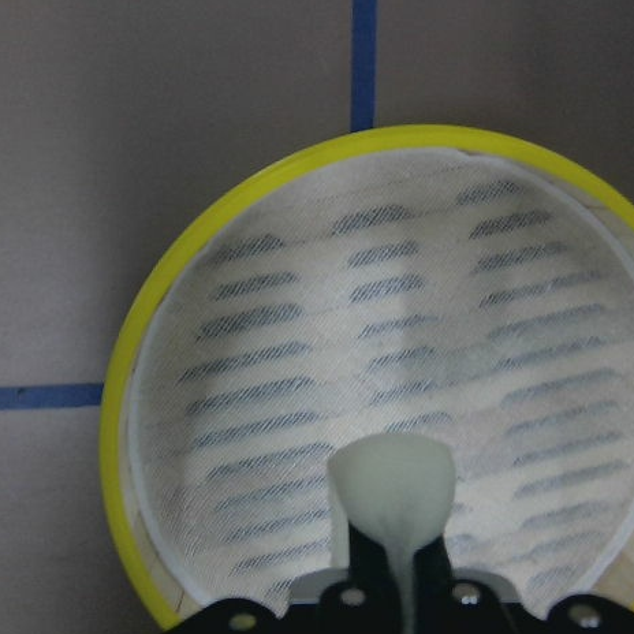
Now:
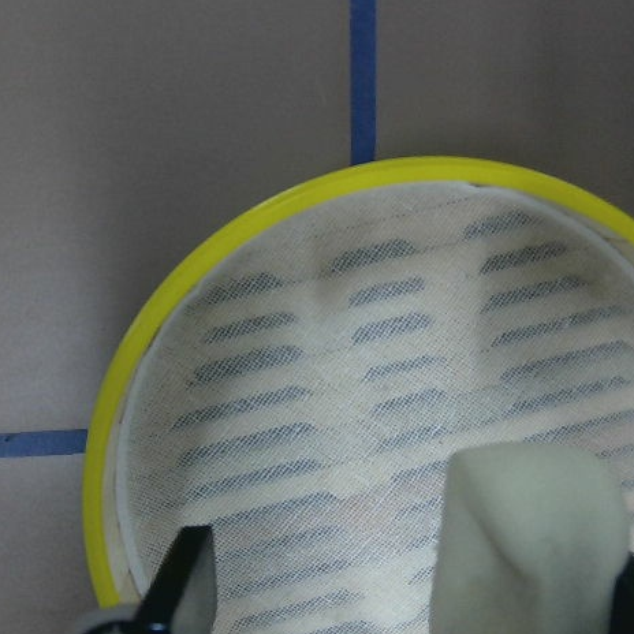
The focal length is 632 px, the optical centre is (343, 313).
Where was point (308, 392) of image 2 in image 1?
[308, 348]
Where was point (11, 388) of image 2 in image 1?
[23, 343]
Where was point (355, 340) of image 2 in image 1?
[353, 299]
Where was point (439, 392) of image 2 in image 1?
[430, 349]
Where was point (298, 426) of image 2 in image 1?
[298, 380]
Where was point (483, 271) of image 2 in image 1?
[472, 236]
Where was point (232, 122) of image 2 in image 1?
[238, 91]
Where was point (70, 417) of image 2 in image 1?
[80, 371]
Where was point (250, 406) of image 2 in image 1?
[254, 360]
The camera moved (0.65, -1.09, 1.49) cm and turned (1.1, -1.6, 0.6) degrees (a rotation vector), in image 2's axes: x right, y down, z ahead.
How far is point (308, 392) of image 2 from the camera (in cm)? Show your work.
Match in image 1: (308, 348)
Lens distortion: small
Corrected for the turn = (308, 348) rotated by (-1.1, 1.6, -0.6) degrees = (326, 360)
Disparity in y = 360 - 392 = -32 px
Pixels from centre = 360 - 313 = 47 px
Depth = (focal length · move down - pixels from centre · move ahead) / disparity = (632 · (-1.09) - 47 · 1.49) / (-32) = (-688.88 - 70.03) / (-32) = -758.91 / (-32) = 23.7 cm
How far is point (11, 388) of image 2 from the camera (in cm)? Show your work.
Match in image 1: (23, 343)
Lens distortion: small
Corrected for the turn = (23, 343) rotated by (-1.1, 1.6, -0.6) degrees = (45, 358)
Disparity in x = 45 - 11 = 34 px
Pixels from centre = 45 - 343 = -298 px
Depth = (focal length · move right - pixels from centre · move ahead) / disparity = (632 · 0.65 - (-298) · 1.49) / 34 = (410.8 - (-444.02)) / 34 = 854.82 / 34 = 25.1 cm
